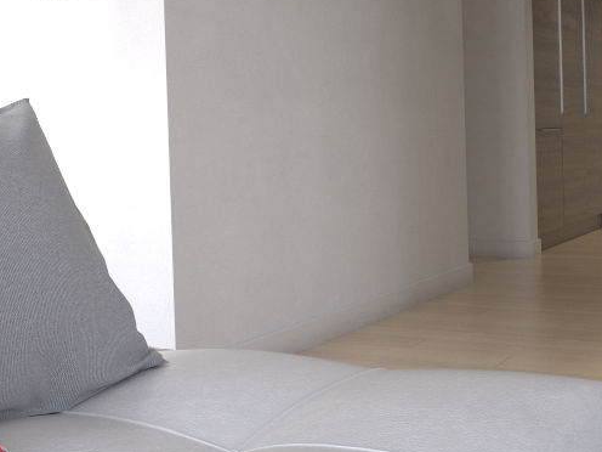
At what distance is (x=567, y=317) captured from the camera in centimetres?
443

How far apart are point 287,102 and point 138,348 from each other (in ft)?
7.59

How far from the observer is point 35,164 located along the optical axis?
151cm

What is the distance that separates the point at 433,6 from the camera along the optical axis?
198 inches

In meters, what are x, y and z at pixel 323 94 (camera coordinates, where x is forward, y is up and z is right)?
(4.05, 0.50, 0.08)

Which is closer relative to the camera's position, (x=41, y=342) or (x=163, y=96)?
(x=41, y=342)

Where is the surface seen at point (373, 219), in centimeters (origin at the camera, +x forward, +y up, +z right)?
(446, 3, 30)

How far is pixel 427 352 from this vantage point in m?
3.81

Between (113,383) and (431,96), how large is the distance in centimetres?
367

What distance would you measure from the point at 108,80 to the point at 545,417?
2210 millimetres

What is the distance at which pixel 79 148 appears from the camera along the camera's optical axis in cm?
334

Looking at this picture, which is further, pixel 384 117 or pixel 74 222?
pixel 384 117

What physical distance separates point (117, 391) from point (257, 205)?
7.06ft

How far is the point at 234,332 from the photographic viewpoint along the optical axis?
11.6ft

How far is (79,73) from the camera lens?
3317mm

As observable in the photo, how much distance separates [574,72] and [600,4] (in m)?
0.93

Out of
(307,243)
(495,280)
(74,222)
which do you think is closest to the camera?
(74,222)

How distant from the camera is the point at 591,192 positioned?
767 cm

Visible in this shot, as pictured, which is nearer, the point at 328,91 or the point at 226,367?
the point at 226,367

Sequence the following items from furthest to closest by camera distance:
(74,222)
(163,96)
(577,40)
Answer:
(577,40) → (163,96) → (74,222)

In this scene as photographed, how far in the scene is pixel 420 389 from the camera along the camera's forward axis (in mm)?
1463

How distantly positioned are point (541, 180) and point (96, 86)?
392cm

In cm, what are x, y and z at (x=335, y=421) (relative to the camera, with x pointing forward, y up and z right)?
(136, -24, 4)
